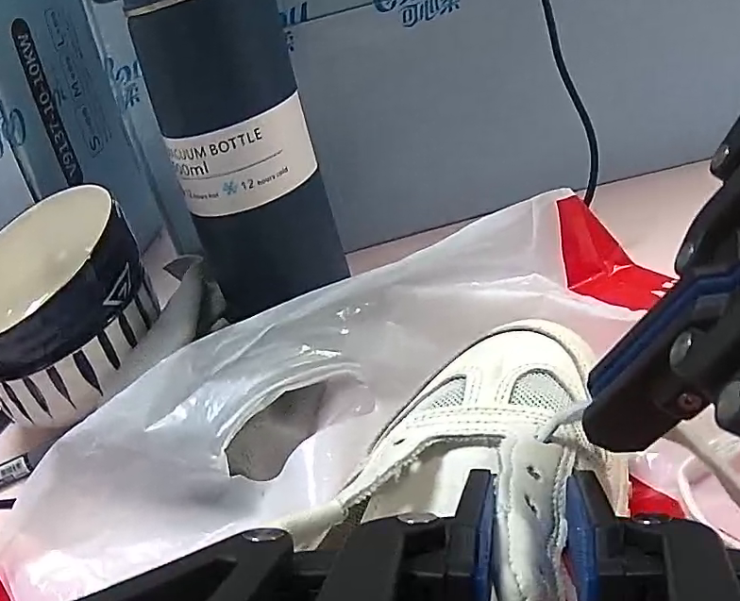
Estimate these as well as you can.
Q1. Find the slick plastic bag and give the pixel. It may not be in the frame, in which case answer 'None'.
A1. (222,403)

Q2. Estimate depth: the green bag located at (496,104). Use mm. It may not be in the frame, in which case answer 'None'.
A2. None

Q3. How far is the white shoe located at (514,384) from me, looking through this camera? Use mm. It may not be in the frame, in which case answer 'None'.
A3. 201mm

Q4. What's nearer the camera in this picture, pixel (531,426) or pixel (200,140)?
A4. pixel (531,426)

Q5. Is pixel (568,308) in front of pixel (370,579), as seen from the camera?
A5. no

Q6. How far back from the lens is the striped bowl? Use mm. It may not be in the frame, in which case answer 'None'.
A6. 327mm

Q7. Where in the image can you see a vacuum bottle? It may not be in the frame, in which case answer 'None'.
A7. (231,101)

